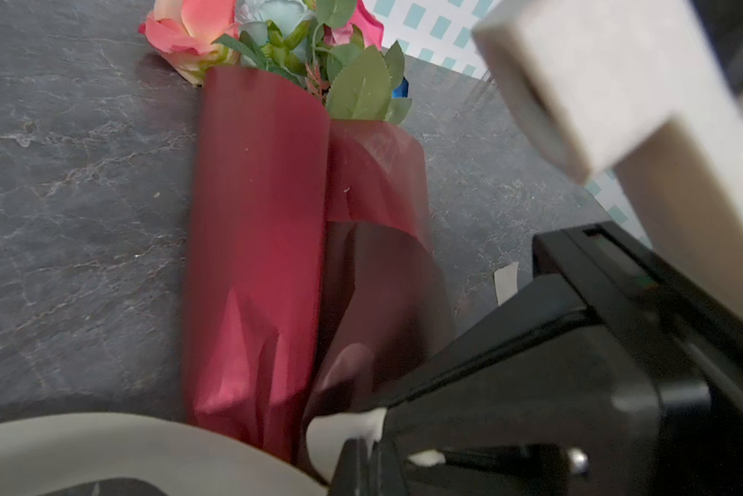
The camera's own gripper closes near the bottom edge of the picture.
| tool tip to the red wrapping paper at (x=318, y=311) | 6.4 cm |
